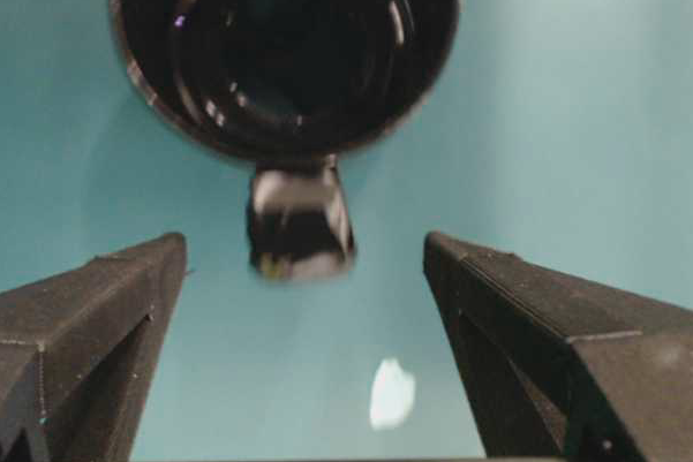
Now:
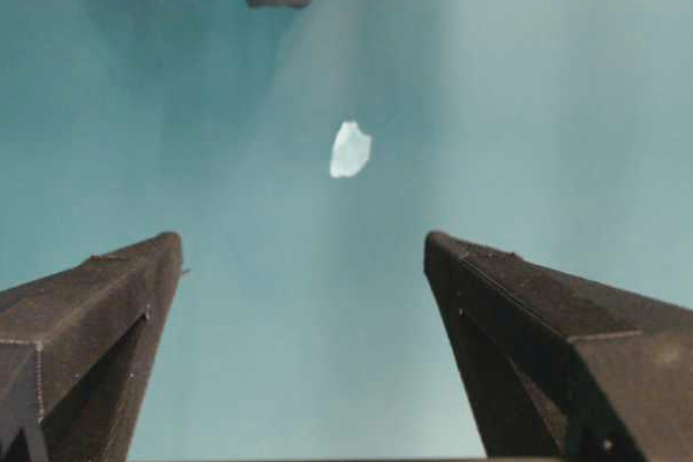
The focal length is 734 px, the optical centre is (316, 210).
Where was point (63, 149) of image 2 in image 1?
hidden
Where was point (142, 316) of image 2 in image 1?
on the gripper
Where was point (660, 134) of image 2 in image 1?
out of view
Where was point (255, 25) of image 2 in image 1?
hidden
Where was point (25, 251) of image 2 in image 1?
out of view
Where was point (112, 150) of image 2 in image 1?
hidden
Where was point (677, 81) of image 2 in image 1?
out of view
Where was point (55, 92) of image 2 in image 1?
hidden
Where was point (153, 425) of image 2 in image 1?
out of view
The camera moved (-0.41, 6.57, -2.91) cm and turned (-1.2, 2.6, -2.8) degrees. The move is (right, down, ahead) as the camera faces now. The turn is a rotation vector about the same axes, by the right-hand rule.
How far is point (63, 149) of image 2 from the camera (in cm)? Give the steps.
Same point in image 1: hidden, so can't triangulate
Depth by eye ≈ 24.2 cm
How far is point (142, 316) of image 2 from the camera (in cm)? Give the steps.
Same point in image 1: it moves with the camera, so can't triangulate
Depth by eye ≈ 13.9 cm
